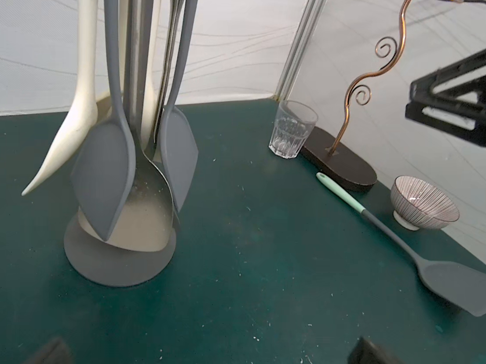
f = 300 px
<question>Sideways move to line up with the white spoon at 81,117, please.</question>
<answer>left by 11.6 cm</answer>
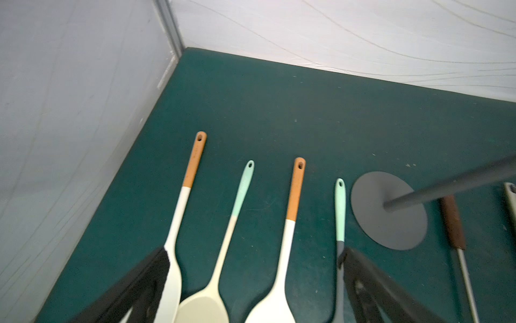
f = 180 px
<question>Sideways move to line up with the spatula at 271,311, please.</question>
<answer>right by 2.5 cm</answer>
